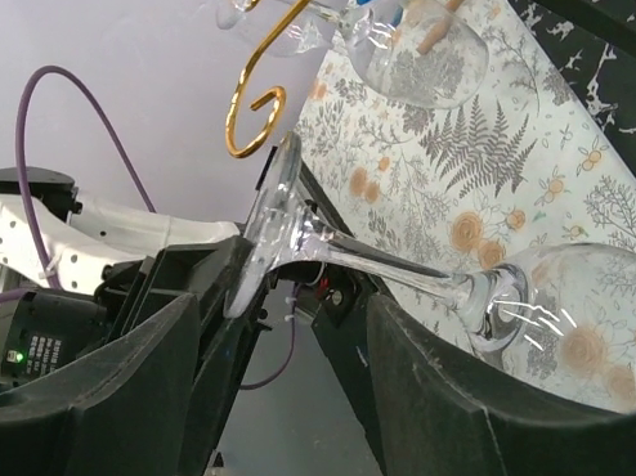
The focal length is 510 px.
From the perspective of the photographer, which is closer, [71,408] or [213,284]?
[71,408]

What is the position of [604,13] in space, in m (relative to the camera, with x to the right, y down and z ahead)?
(0.129, -0.101, 0.233)

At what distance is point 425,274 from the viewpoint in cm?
19.1

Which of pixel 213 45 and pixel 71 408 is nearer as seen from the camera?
pixel 71 408

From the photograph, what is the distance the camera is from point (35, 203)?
472 mm

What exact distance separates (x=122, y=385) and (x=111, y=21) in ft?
2.599

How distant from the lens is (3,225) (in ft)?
1.449

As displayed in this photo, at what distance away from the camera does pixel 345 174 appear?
71.5cm

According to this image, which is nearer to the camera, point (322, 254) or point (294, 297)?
point (322, 254)

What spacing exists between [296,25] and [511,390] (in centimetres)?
62.2

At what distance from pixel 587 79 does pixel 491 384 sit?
0.384 m

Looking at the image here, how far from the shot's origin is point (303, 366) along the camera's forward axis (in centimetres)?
72.4

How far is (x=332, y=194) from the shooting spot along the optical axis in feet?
2.407

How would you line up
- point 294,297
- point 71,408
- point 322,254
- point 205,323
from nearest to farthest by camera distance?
point 71,408 → point 322,254 → point 205,323 → point 294,297

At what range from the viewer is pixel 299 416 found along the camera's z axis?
2.332 ft

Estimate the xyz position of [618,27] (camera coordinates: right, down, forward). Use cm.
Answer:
(13.8, -9.7, 23.9)

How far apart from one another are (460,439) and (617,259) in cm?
35.6

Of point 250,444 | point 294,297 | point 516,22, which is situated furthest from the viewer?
point 250,444

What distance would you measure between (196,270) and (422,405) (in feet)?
0.571

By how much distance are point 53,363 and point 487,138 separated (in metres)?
0.417

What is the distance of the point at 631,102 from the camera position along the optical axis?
36.0 cm

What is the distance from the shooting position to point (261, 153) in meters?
0.942

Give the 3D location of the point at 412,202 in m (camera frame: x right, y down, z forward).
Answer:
(0.106, -0.040, 0.577)
